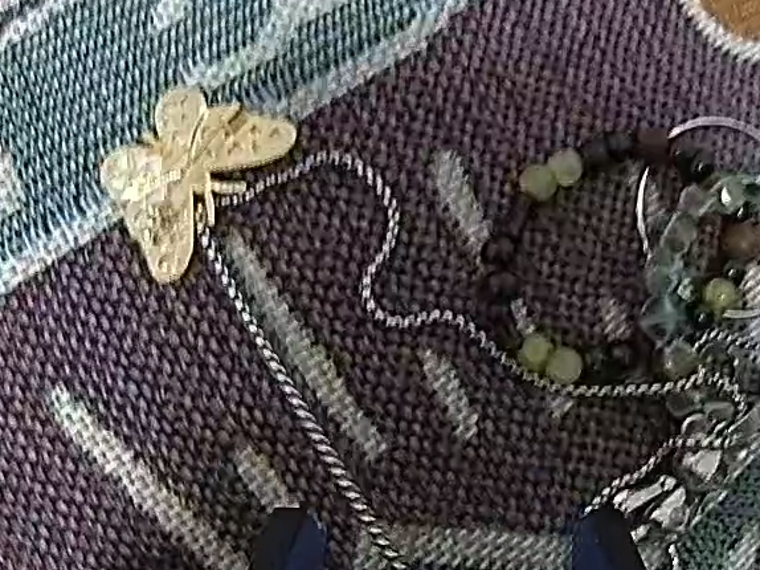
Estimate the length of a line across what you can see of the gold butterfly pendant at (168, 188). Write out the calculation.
True span ≈ 3.6 cm
Endpoints: (128, 234), (241, 106)
Span in the image = √((241 - 128)² + (234 - 106)²) = 171 px
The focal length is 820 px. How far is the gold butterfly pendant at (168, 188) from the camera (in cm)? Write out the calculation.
Distance = focal length · true span / span in the image = 820 · 3.6 / 171 = 17.3 cm
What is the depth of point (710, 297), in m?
0.187
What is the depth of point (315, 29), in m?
0.174
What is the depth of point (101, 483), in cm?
15.4
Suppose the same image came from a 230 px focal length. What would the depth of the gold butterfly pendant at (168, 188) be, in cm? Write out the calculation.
Distance = focal length · true span / span in the image = 230 · 3.6 / 171 = 4.8 cm
